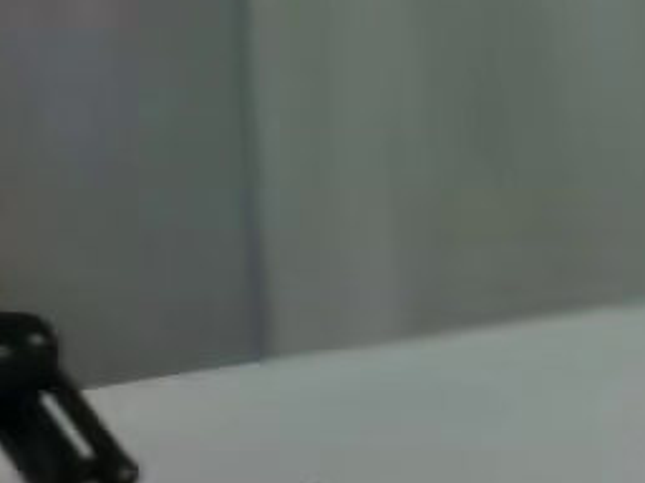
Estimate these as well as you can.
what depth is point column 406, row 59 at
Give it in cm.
145.6 cm
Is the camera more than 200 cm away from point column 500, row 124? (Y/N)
N
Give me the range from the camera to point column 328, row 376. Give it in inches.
29.3 in
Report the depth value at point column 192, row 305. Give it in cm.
186.0 cm
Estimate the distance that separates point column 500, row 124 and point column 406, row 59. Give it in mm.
181 mm
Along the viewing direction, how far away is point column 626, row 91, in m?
1.127 m
